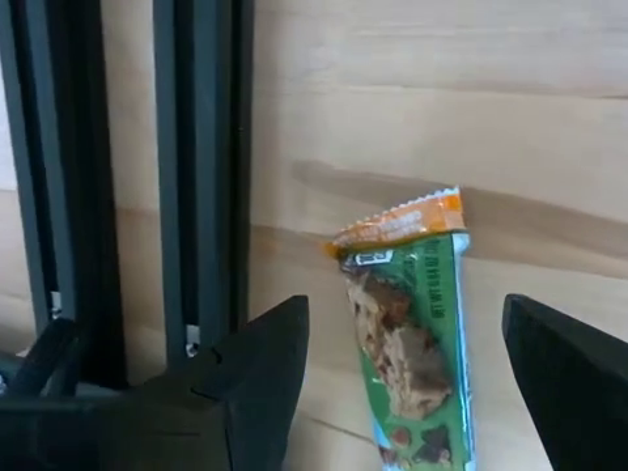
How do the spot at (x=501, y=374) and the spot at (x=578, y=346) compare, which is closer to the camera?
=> The spot at (x=578, y=346)
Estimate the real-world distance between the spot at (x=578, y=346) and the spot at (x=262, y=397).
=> 5.7 cm
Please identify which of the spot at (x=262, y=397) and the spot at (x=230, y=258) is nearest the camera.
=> The spot at (x=262, y=397)
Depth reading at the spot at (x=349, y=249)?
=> 12.8 cm
